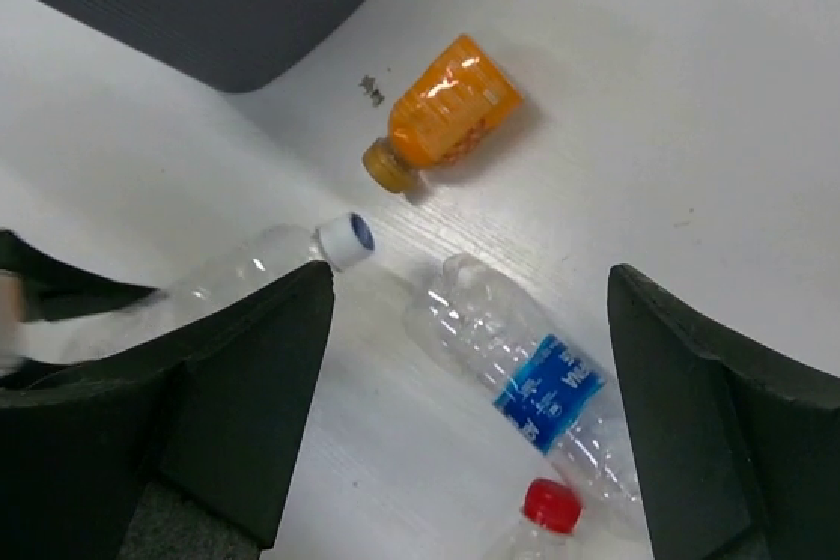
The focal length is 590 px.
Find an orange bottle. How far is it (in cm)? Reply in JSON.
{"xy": [462, 98], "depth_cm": 38.9}
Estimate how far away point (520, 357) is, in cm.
35.3
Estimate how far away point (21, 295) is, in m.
0.297
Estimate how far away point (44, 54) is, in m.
0.579
